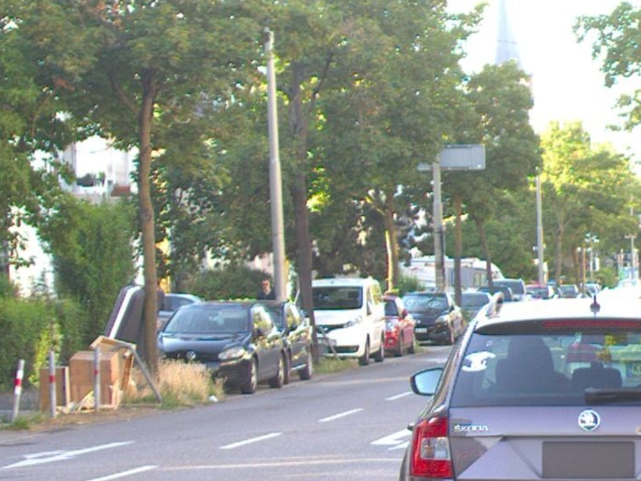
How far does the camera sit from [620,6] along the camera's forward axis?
64.6 m

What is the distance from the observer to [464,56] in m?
74.2

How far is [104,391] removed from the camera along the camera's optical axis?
43.7 m

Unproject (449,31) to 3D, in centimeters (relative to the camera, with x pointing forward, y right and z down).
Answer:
(6556, 277, -442)

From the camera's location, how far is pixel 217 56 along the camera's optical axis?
4455 centimetres

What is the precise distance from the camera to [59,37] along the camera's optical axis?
144 ft

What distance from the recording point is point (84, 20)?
43.9 m

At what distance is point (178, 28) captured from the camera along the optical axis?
1739 inches

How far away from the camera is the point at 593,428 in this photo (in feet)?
41.1

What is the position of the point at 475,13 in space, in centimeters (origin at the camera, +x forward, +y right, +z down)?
(7693, 389, -563)

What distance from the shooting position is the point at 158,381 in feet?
147
